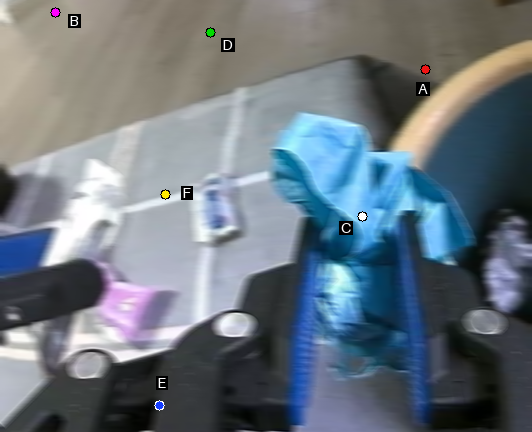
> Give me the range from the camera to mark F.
Approximately 392 millimetres.
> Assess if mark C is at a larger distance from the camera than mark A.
No.
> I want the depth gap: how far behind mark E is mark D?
That's about 981 millimetres.
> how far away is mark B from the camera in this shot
Depth: 1787 millimetres.
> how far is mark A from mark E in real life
Roughly 719 millimetres in a straight line.
